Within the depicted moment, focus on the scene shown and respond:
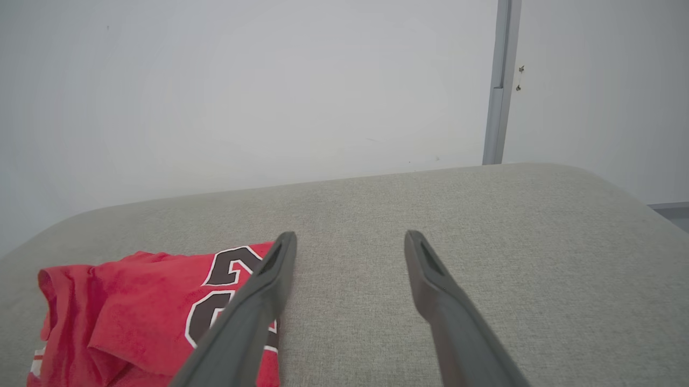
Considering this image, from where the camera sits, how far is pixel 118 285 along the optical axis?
21.0 cm

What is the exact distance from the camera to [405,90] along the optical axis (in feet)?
1.80

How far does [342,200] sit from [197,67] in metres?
0.43

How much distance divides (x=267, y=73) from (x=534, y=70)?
57.0 cm

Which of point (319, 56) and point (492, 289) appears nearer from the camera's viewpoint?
point (492, 289)

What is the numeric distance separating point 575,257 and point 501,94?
465mm

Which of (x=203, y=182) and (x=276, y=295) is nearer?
(x=276, y=295)

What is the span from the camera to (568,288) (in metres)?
0.22

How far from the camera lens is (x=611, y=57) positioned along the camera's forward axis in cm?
53.8

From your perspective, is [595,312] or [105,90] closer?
[595,312]

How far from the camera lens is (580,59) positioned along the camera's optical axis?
1.787 ft

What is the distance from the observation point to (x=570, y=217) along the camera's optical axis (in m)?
0.29

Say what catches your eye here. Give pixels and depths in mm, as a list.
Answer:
- garment (135,312): 194 mm

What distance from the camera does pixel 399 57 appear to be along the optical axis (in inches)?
20.32

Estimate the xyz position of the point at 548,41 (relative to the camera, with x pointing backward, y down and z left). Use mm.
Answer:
(-531, -311, -423)

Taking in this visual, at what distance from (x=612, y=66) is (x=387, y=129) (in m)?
0.51

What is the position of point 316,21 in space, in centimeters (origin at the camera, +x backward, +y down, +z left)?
(-48.9, -31.6, 4.9)

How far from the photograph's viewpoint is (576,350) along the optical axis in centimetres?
17.6
